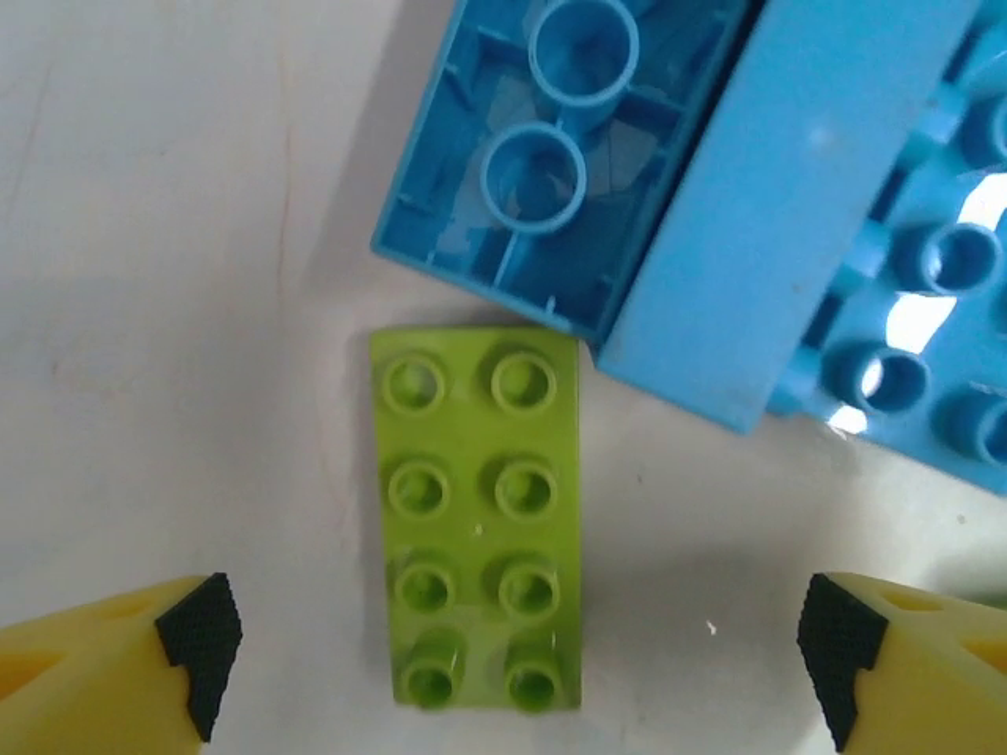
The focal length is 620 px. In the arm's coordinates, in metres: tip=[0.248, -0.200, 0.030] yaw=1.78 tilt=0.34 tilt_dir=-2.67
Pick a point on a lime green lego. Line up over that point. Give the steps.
Lime green lego: at (474, 401)
Where the gripper would land: (515, 599)
Offset right in the picture ~ -0.006 m
Offset up in the picture ~ 0.031 m
Picture right, in the arm's axes = (cos(yaw), sin(yaw)) = (cos(1.78), sin(1.78)) = (-0.208, 0.978)
Picture up, in the arm's axes = (-sin(yaw), cos(yaw)) = (-0.978, -0.208)
Move = offset right * picture right + offset up * picture up = -0.006 * (-0.208, 0.978) + 0.031 * (-0.978, -0.208) = (-0.029, -0.012) m
New position = tip + move = (0.248, -0.200) + (-0.029, -0.012) = (0.219, -0.212) m
Distance to move = sqrt((-0.029)**2 + (-0.012)**2) = 0.031 m
Already lined up (within 0.02 m)? 0.031 >= 0.02, so no
